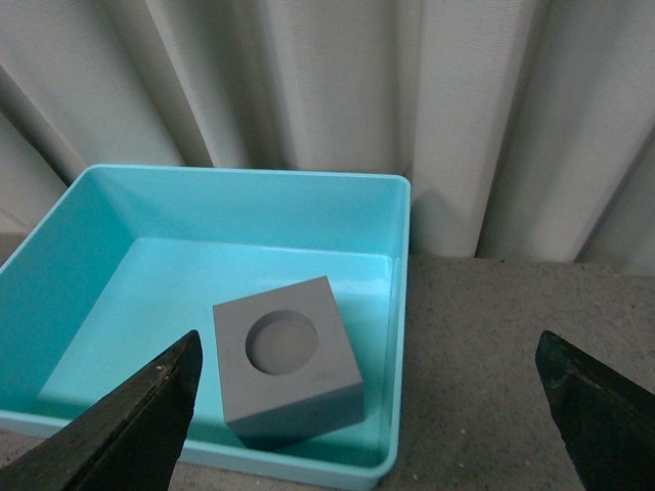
Operator: Is the blue box at (126, 266) leftwards compared to the claw?
[a] No
[b] Yes
Robot: [b] Yes
Operator: find the forward offset of the blue box at (126, 266) from the fingertips along the gripper's axis
[a] 44.2 centimeters
[b] 30.4 centimeters
Robot: [b] 30.4 centimeters
